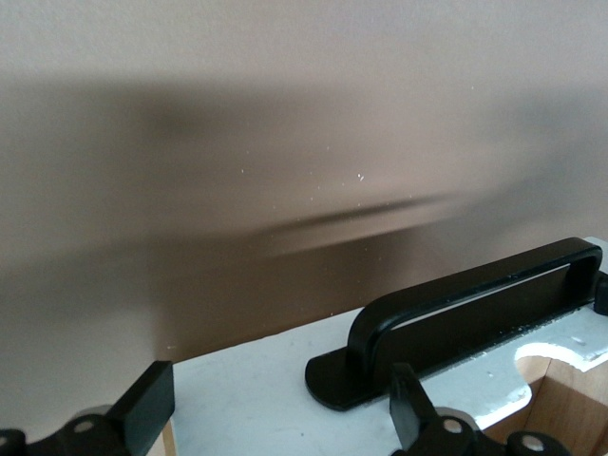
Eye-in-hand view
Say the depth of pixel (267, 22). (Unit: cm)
22.4 centimeters

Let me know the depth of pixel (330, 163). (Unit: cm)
28.7 centimeters

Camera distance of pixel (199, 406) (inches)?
6.1 inches

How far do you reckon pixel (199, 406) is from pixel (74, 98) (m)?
0.172 meters

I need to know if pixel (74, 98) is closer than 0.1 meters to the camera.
no

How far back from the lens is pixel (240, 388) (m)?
0.164 meters

